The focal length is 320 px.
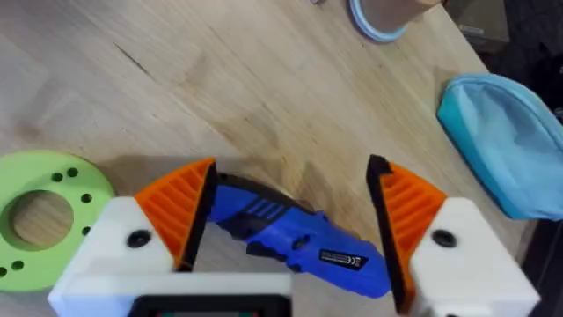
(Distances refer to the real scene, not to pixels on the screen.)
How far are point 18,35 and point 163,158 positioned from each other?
124 mm

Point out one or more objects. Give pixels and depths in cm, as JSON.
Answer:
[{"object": "screwdriver", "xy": [303, 245], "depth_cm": 24.1}]

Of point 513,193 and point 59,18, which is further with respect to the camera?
point 513,193

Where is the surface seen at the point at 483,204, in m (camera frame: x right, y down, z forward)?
(0.260, 0.067, 0.421)

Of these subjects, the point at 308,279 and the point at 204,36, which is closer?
the point at 204,36

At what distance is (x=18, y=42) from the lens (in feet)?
0.708

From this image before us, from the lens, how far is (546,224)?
0.459m

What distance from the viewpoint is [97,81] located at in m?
0.235

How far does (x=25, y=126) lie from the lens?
0.215m

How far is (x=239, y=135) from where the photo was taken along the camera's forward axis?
0.281m

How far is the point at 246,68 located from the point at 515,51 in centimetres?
223.0

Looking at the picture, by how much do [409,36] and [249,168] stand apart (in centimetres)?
25.1

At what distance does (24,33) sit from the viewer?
217mm

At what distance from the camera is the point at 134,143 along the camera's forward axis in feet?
0.800

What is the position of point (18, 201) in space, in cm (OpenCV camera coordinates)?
(-17.4, 3.1, 20.9)

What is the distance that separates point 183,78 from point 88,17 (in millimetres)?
77

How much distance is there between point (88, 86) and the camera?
0.232 meters

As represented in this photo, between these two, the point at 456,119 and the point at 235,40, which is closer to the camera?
the point at 235,40
